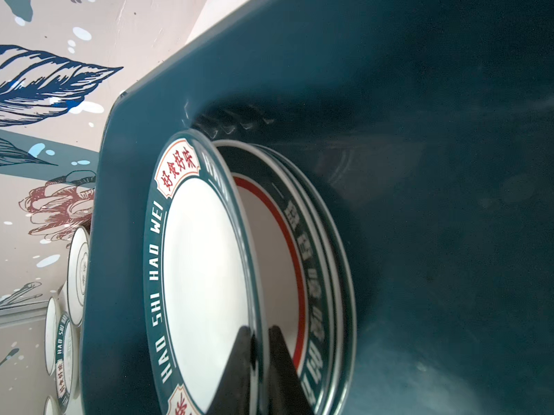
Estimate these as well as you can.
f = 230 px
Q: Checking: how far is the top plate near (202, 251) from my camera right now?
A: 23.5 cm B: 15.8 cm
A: B
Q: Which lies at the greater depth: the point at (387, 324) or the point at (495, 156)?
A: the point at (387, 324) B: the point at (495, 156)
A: A
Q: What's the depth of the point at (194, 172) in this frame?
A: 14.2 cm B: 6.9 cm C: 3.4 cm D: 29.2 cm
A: A
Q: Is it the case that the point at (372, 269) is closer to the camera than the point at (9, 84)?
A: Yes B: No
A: A
